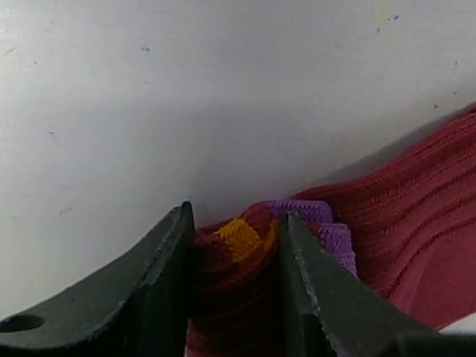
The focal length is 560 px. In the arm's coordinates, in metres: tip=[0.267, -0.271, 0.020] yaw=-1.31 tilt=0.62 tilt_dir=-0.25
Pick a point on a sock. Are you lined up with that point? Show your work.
Sock: pixel (247, 339)
Spot straight below the gripper: (236, 222)
Error right in the picture ≈ -0.003 m
Error up in the picture ≈ -0.021 m
Picture right, in the arm's axes = (cos(yaw), sin(yaw)) = (cos(-1.31), sin(-1.31)) = (0.258, -0.966)
Picture up, in the arm's axes = (-sin(yaw), cos(yaw)) = (0.966, 0.258)
Move = error right × picture right + error up × picture up = -0.003 × (0.258, -0.966) + (-0.021) × (0.966, 0.258) = (-0.021, -0.003) m
Target = tip + move = (0.267, -0.271) + (-0.021, -0.003) = (0.246, -0.274) m
Distance to move = √((-0.021)² + (-0.003)²) = 0.021 m
Lined up (within 0.02 m)? 0.021 ≥ 0.02, so no
